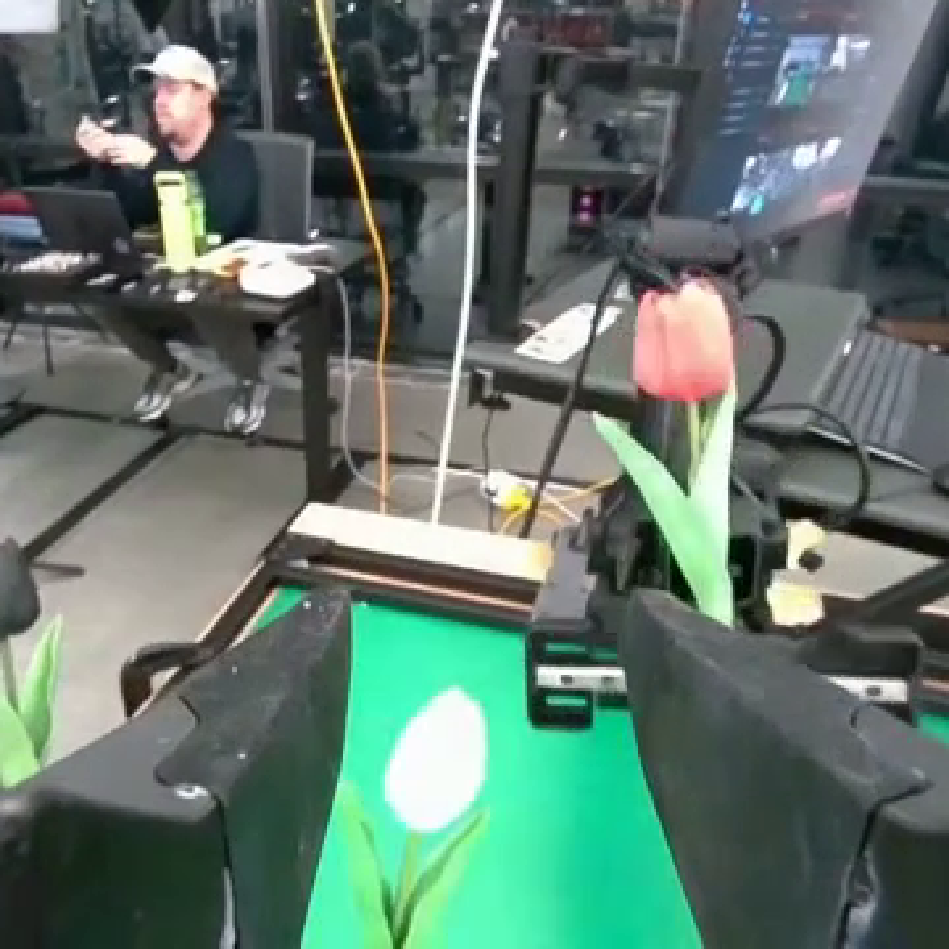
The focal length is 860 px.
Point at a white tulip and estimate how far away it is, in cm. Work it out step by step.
Location: (438, 763)
Edges: (408, 825), (471, 700)
Size in pixels = sqrt((471 - 408)^2 + (825 - 700)^2) = 140 px
Actual size ≈ 4.8 cm
Distance from the camera = focal length * actual size / size in pixels = 860 * 4.8 / 140 = 29.5 cm
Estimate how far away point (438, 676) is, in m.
0.800
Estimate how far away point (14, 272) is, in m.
2.236
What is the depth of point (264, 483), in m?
2.836
